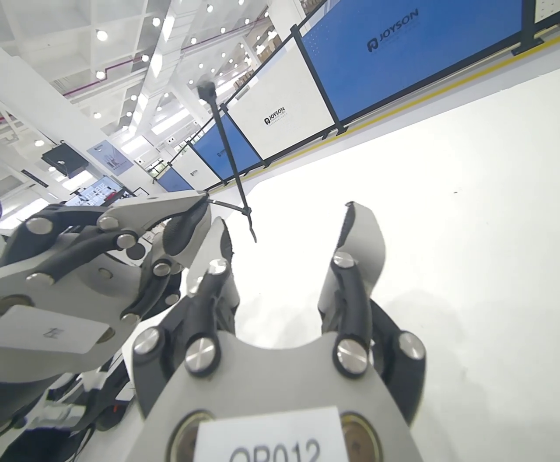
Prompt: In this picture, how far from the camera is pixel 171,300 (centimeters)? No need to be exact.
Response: 13 centimeters.

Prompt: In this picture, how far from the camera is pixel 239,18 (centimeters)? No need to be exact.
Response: 566 centimeters.

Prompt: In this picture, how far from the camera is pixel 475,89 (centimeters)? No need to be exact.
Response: 138 centimeters.

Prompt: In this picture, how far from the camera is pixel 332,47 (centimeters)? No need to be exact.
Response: 179 centimeters.

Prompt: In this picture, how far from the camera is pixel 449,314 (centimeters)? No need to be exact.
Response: 15 centimeters.

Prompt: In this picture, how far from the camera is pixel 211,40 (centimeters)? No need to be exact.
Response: 552 centimeters.

